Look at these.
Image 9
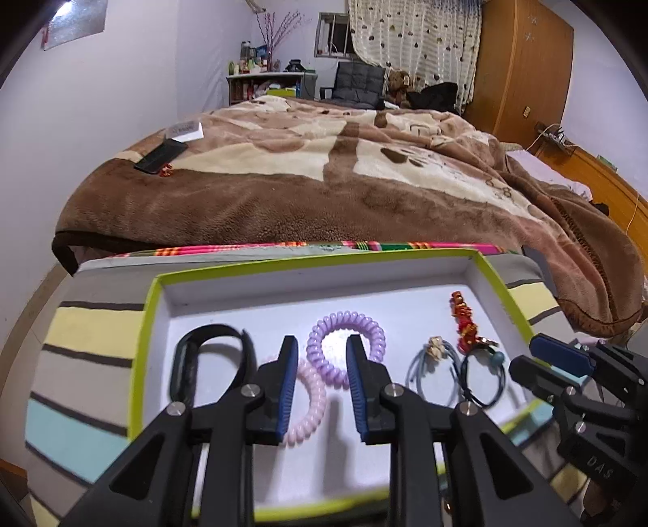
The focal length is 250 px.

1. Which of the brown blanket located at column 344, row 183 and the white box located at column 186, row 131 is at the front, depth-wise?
The brown blanket
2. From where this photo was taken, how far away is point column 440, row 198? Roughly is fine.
20 inches
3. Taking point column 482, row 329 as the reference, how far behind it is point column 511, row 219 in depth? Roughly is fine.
11 inches
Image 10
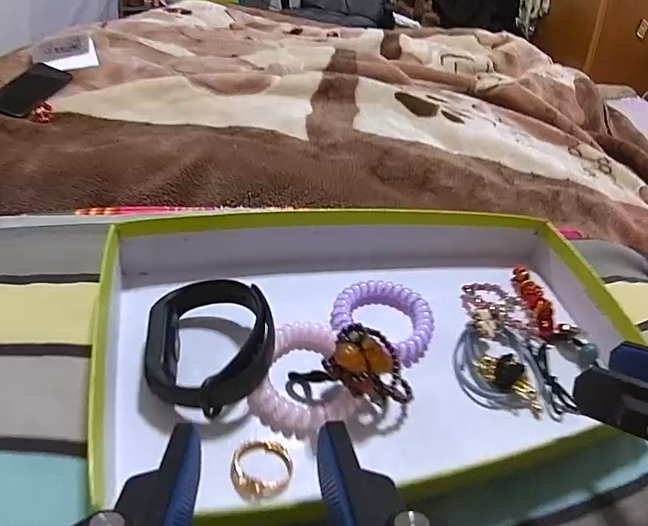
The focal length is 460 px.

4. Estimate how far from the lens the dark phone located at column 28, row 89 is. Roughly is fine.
22 inches
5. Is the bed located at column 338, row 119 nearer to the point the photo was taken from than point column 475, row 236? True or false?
False
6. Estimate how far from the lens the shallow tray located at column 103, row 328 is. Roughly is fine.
6 inches
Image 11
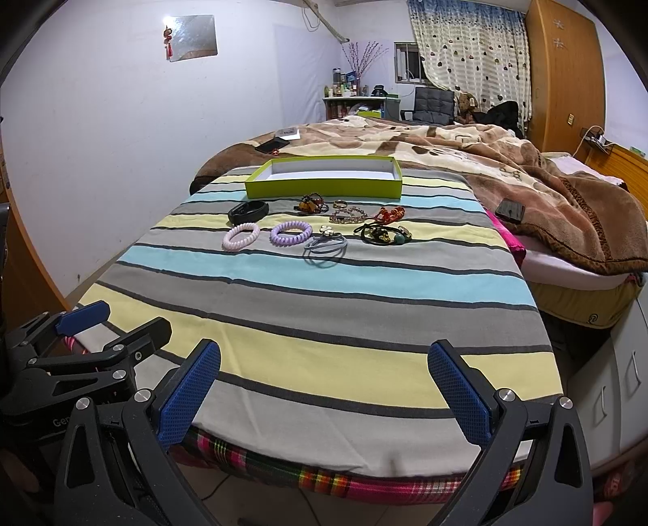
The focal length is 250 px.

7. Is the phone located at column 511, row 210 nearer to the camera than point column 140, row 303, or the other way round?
Point column 140, row 303
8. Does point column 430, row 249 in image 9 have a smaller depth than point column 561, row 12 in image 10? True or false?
True
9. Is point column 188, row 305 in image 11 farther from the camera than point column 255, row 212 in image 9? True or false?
False
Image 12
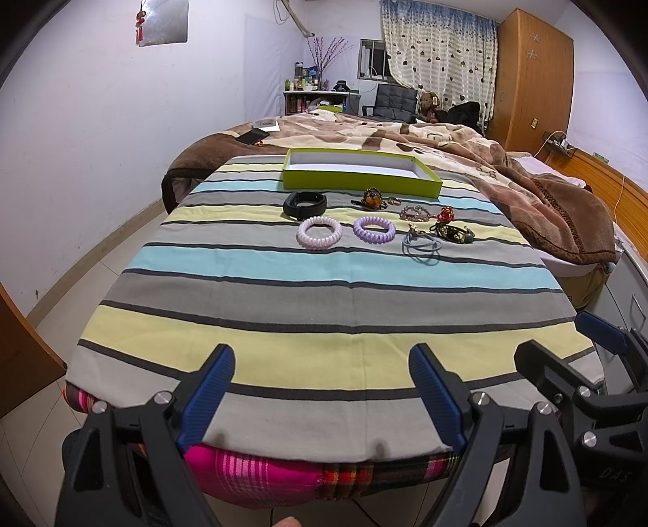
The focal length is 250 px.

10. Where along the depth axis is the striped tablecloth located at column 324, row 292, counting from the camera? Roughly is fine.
9 inches
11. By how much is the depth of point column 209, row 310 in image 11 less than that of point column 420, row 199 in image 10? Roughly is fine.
12 inches
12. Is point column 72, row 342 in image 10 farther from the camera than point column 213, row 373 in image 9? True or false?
True
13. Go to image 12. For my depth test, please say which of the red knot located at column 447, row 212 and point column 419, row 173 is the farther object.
Point column 419, row 173
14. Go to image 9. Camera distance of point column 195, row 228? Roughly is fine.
14 inches
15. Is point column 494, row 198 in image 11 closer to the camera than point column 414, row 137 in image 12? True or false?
True
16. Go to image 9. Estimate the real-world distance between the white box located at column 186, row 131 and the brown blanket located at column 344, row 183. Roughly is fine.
20 inches
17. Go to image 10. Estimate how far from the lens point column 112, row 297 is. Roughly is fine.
7 inches
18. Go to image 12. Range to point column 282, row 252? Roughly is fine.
10 inches
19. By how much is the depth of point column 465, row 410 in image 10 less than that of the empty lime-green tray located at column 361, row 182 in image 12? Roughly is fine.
7 inches
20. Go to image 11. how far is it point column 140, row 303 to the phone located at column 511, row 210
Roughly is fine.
31 inches
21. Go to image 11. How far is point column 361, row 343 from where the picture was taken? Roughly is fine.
7 inches
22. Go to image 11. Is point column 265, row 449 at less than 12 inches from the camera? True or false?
True
